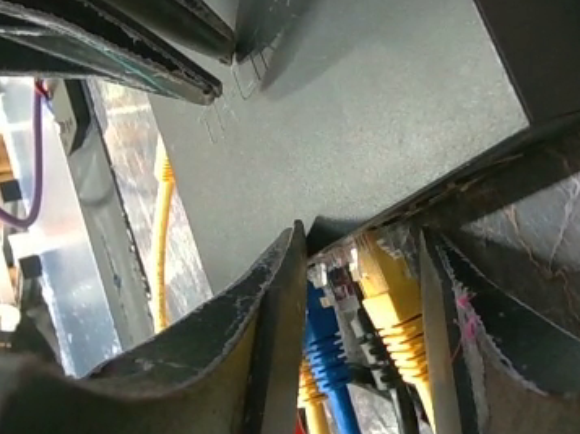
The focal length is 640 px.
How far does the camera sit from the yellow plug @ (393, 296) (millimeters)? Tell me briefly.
The yellow plug @ (393, 296) appears at a camera distance of 145 mm.
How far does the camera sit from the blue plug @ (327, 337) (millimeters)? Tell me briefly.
The blue plug @ (327, 337) appears at a camera distance of 183 mm.
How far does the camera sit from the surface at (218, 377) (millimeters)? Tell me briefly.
The surface at (218, 377) appears at a camera distance of 73 mm.
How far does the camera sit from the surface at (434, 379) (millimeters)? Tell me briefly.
The surface at (434, 379) appears at a camera distance of 122 mm.
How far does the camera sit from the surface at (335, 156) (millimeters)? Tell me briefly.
The surface at (335, 156) appears at a camera distance of 133 mm.
